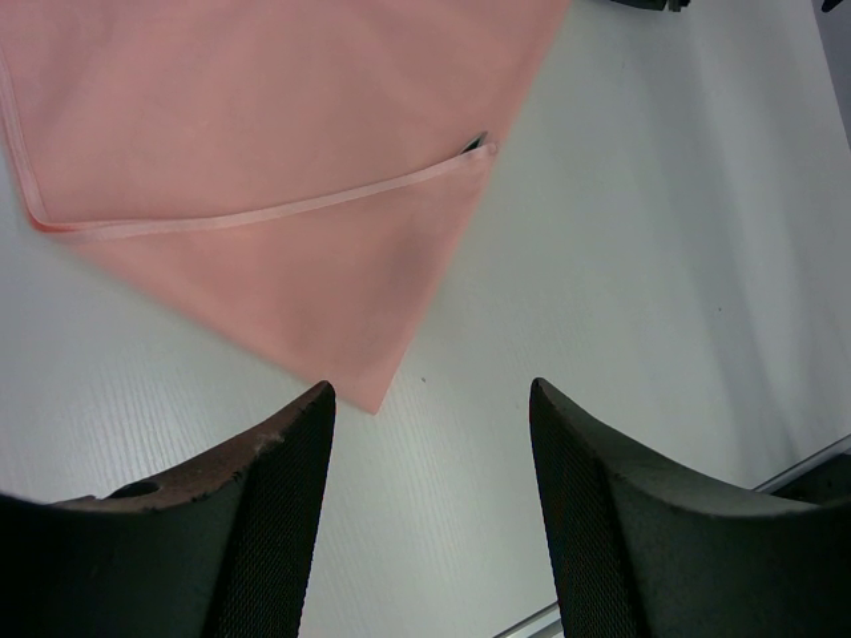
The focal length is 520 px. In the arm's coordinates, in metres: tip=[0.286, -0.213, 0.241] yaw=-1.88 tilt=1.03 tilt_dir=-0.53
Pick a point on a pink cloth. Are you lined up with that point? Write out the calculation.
Pink cloth: pixel (249, 158)
Going straight down, the gripper lands at: (318, 381)
Gap right in the image ≈ -0.051 m
Gap up in the image ≈ 0.154 m
Image right, in the arm's axes = (cos(yaw), sin(yaw)) = (cos(-1.88), sin(-1.88)) = (-0.304, -0.953)
Image up, in the arm's axes = (-sin(yaw), cos(yaw)) = (0.953, -0.304)
Move = gap right × image right + gap up × image up = -0.051 × (-0.304, -0.953) + 0.154 × (0.953, -0.304) = (0.162, 0.002) m
Goal = tip + move = (0.286, -0.213) + (0.162, 0.002) = (0.448, -0.211) m
Distance to move = √(0.162² + 0.002²) = 0.162 m
Lined up (within 0.02 m)? 0.162 ≥ 0.02, so no
